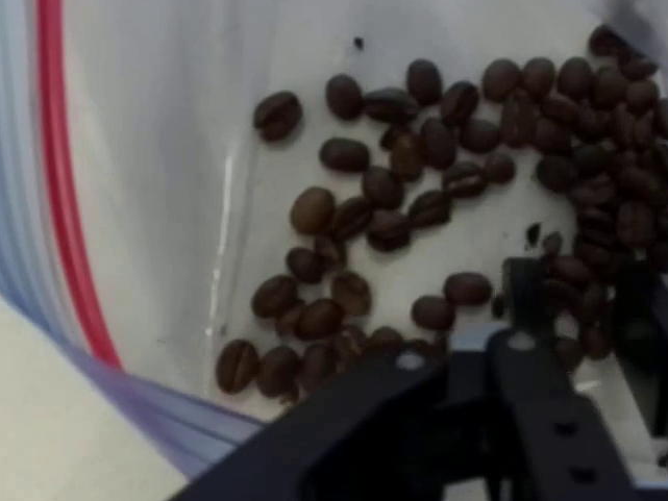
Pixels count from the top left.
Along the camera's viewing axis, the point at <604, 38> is 6.8 inches out.
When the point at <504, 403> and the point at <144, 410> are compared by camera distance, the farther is the point at <144, 410>.
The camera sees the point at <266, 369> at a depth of 6.5 inches.
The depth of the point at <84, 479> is 6.4 inches.
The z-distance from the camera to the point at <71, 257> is 6.3 inches.
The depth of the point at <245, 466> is 3.9 inches.
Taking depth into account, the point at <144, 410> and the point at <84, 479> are 0.7 inches apart.
